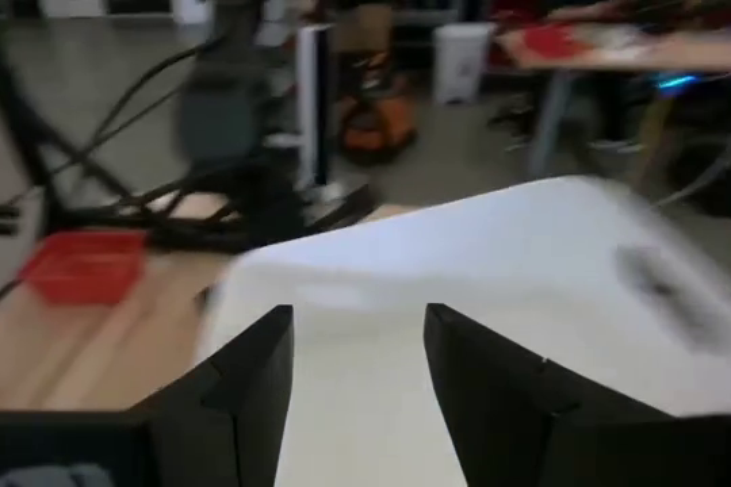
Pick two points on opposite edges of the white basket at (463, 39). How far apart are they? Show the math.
Real span ≈ 35.4 cm
Edges: (437, 62), (485, 64)
Span in the image = sqrt((485 - 437)^2 + (64 - 62)^2) = 48 px
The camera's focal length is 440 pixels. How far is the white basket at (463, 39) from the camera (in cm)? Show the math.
Distance from the camera = focal length * real span / span in the image = 440 * 35.4 / 48 = 324.5 cm
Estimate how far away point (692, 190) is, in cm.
250.5
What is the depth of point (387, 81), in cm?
308.0
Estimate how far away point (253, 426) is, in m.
0.066
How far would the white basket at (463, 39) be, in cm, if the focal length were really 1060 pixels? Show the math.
Distance from the camera = focal length * real span / span in the image = 1060 * 35.4 / 48 = 781.8 cm
